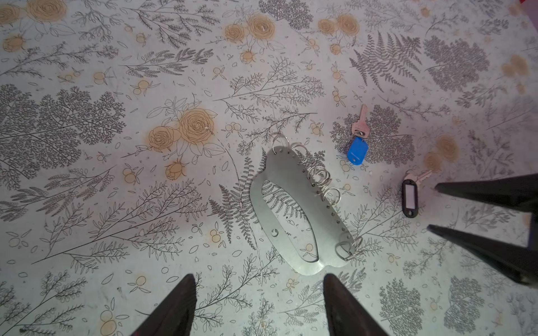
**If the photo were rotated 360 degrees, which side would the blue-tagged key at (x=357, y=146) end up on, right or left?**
right

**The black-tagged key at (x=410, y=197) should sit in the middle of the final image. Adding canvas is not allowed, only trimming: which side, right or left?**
left

